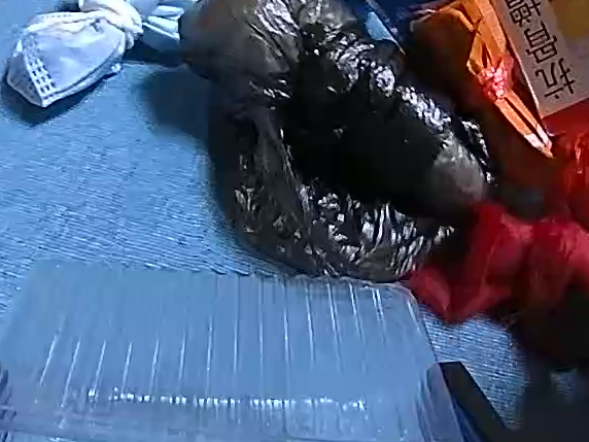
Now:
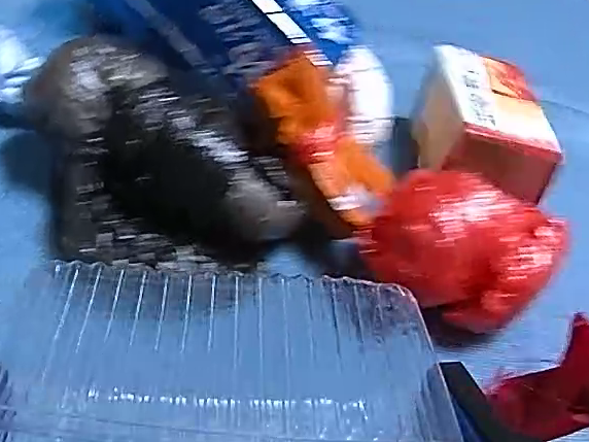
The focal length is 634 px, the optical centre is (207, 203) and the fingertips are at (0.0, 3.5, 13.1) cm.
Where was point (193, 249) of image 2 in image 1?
[384, 216]
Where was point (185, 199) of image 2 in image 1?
[383, 160]
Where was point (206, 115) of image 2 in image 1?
[403, 70]
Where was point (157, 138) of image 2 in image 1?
[353, 88]
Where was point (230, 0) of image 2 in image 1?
out of view
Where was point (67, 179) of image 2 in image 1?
[256, 122]
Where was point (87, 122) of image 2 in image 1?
[273, 60]
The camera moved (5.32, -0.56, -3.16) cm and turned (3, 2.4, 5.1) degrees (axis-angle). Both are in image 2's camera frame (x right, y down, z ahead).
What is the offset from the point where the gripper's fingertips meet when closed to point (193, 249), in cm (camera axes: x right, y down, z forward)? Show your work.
Same point in image 1: (384, 216)
Lens distortion: small
Without the rotation = (384, 216) rotated by (-3, -2.4, -5.1) degrees = (358, 234)
Disparity in x = 358 − 193 = 165 px
Pixels from centre = 358 − 207 = 151 px
Depth = (focal length × move right − pixels from centre × move ahead) ÷ disparity = (634 × 5.32 − 151 × (-3.16)) ÷ 165 = (3372.88 − (-477.16)) ÷ 165 = 3850.04 ÷ 165 = 23.3 cm
Right of the camera = (x − centre x) × depth ÷ focal length = (193 − 207) × 23.3 ÷ 634 = -0.5 cm
Down from the camera = (y − centre y) × depth ÷ focal length = (249 − 203) × 23.3 ÷ 634 = 1.7 cm
Offset = (right, down, depth) − fingertips = (-0.5, 1.7, 23.3) − (0.0, 3.5, 13.1) = (-0.5, -1.8, 10.2) cm
If I closed now, would that point be between the fingertips? no
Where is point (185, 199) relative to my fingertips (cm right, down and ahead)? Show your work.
Same point in image 1: (383, 160)
Lens distortion: small
Without the rotation = (383, 160) rotated by (-3, -2.4, -5.1) degrees = (351, 179)
Disparity in x = 351 − 185 = 166 px
Pixels from centre = 351 − 207 = 144 px
Depth = (focal length × move right − pixels from centre × move ahead) ÷ disparity = (634 × 5.32 − 144 × (-3.16)) ÷ 166 = (3372.88 − (-455.04)) ÷ 166 = 3827.92 ÷ 166 = 23.1 cm
Right of the camera = (x − centre x) × depth ÷ focal length = (185 − 207) × 23.1 ÷ 634 = -0.8 cm
Down from the camera = (y − centre y) × depth ÷ focal length = (199 − 203) × 23.1 ÷ 634 = -0.1 cm
Offset = (right, down, depth) − fingertips = (-0.8, -0.1, 23.1) − (0.0, 3.5, 13.1) = (-0.8, -3.6, 10.0) cm
If I closed now, would that point be between the fingertips? no
